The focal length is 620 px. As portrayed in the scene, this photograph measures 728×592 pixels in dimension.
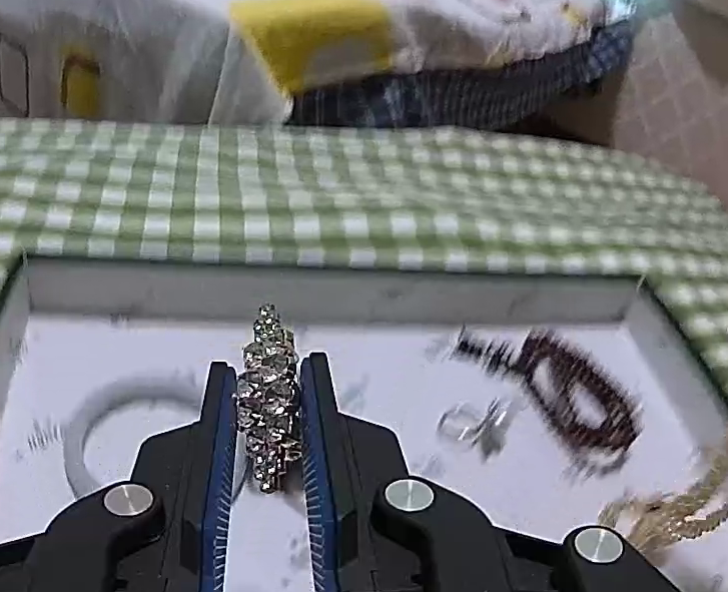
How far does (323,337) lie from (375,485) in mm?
205

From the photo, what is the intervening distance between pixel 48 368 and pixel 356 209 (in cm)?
20.5

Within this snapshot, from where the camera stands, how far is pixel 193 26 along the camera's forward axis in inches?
19.11

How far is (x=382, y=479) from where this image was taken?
8.7 centimetres

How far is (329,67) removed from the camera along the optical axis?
1.887 feet

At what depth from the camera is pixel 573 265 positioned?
1.249ft

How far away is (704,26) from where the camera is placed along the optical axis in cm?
139.7

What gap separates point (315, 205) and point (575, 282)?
0.161 meters

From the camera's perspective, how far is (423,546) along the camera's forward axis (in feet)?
0.240

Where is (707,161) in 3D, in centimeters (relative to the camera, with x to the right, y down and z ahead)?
(102.0, -35.4, 156.9)

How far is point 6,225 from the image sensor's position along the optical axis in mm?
300

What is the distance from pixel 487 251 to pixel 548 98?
3.358 ft

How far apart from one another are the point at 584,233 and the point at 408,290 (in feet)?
0.588

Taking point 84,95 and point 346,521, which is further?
point 84,95

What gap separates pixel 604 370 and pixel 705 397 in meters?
0.059

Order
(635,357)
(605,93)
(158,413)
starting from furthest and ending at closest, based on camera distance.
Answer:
(605,93) > (635,357) > (158,413)

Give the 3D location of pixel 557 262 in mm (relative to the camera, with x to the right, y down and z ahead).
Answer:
(124, -19, 380)

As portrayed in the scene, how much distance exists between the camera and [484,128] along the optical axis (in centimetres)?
97.5

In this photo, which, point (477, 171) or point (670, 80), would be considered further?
point (670, 80)

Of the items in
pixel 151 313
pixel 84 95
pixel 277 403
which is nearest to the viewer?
pixel 277 403

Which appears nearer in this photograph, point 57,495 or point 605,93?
point 57,495

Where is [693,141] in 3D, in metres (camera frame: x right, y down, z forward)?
(0.975, -0.411, 1.567)

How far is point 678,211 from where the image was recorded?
53.4 centimetres
